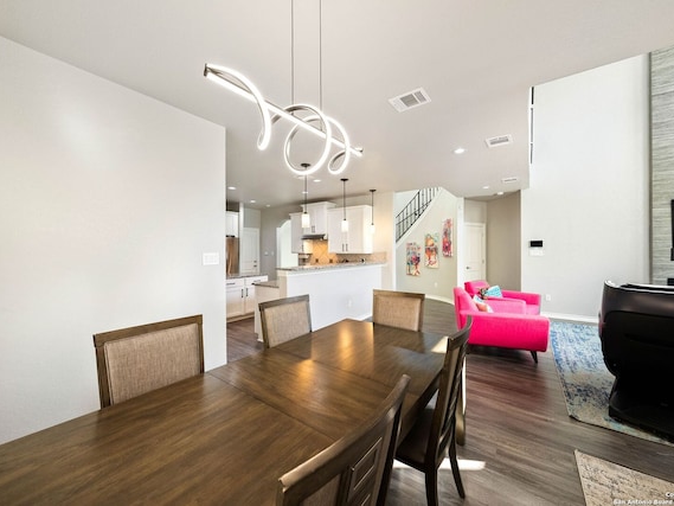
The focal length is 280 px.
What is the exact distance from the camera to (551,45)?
5.72 feet

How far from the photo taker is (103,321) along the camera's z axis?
2143mm

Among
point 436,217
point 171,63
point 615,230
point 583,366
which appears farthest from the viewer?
point 436,217

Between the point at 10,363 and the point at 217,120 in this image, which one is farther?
the point at 217,120

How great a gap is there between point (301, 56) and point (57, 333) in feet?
8.40

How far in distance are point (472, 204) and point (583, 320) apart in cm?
374

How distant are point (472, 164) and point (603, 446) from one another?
3566 millimetres

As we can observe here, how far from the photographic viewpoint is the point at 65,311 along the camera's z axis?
6.49 feet

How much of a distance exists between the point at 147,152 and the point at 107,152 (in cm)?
28

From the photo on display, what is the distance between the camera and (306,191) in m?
6.02

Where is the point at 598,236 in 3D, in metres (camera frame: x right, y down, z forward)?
(5.05, -0.32, 5.33)

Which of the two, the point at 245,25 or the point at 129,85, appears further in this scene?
the point at 129,85

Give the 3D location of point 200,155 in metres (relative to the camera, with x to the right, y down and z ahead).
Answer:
(-1.36, -0.97, 2.75)

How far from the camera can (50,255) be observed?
1917mm

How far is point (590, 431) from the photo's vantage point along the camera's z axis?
213 cm

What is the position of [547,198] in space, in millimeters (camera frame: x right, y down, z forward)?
(4412, -1143, 5786)

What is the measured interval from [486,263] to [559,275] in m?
2.29

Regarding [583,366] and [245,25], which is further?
[583,366]

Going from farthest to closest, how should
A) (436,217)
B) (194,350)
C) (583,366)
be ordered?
(436,217)
(583,366)
(194,350)

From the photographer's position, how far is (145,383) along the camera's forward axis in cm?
137

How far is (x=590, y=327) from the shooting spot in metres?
4.83

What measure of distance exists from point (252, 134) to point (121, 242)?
172cm

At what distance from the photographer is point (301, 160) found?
3936mm
